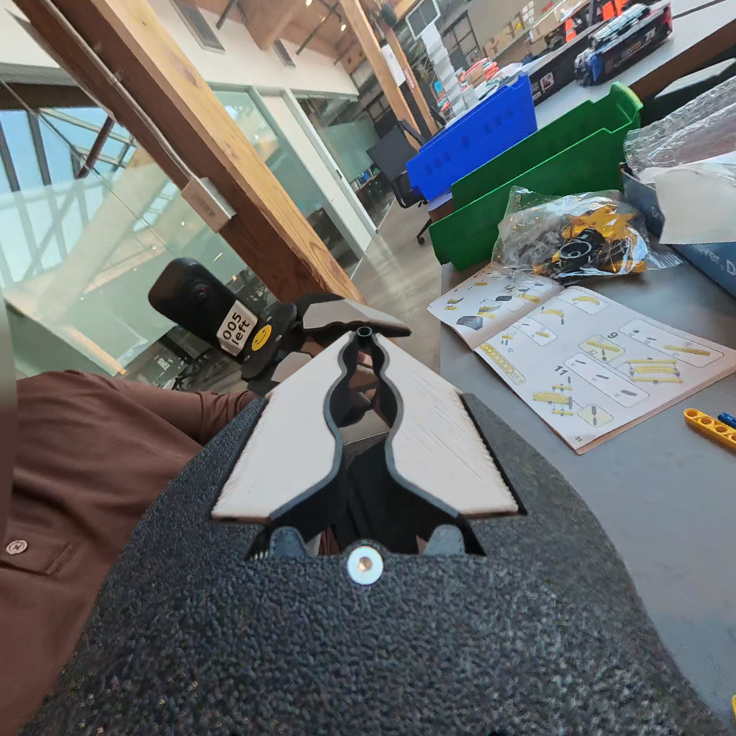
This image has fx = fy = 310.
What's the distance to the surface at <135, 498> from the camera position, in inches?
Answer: roughly 12.8 in
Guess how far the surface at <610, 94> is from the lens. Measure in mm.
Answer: roughly 486 mm
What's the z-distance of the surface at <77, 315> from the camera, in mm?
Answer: roughly 2520 mm
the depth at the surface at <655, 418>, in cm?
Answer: roughly 21.6 cm
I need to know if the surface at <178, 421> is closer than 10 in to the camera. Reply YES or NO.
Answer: NO
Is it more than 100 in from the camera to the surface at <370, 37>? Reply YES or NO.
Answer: YES
